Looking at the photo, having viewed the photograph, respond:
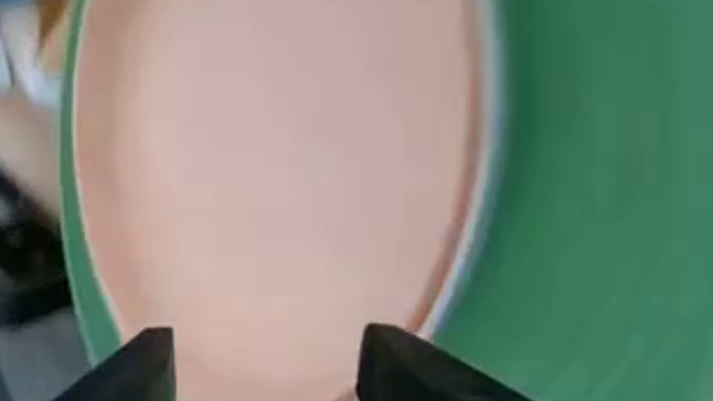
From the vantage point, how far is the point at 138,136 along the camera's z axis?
27.3 cm

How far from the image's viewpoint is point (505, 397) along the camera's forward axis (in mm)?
83

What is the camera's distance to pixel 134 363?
0.08m

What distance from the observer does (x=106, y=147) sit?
0.902 ft

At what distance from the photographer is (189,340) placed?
0.26 metres

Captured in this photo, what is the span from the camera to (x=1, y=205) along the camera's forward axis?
339 mm

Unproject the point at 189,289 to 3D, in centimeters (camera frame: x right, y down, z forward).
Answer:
(-6.0, 3.2, 26.2)

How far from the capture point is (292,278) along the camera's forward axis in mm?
244

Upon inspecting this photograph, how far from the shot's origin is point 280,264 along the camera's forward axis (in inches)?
9.68

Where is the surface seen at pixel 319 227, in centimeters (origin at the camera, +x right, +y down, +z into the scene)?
(-1.2, 0.9, 23.7)

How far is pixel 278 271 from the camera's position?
0.809ft
